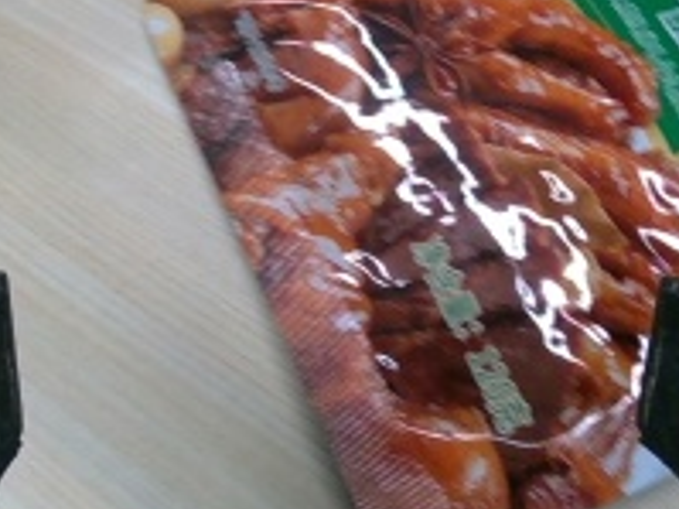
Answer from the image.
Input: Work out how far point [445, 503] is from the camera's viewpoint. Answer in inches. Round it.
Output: 6 inches
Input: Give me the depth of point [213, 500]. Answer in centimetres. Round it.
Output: 15 centimetres
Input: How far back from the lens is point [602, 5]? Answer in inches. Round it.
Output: 7 inches
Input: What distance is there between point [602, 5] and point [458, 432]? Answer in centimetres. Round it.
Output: 11 centimetres
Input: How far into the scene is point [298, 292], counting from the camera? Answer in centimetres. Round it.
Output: 16 centimetres
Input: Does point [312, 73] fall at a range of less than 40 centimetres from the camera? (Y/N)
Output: Y
